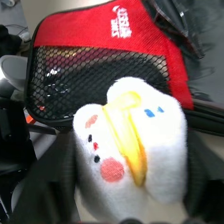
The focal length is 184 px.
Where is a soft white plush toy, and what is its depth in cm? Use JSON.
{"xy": [131, 151], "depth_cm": 6.9}
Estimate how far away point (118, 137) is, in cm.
7.1
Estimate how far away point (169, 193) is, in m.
0.069
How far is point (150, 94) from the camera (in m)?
0.080
